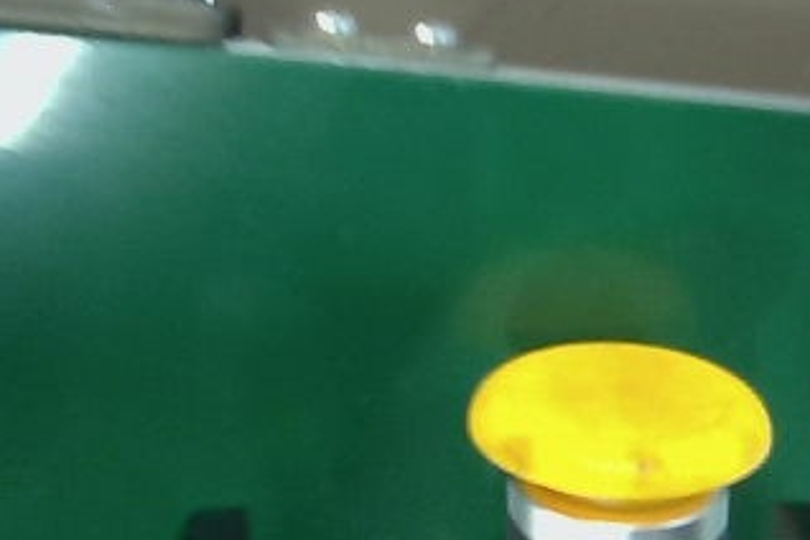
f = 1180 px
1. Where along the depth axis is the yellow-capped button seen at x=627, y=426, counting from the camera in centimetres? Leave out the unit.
15.9
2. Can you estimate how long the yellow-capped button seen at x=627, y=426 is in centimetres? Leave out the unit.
4.1
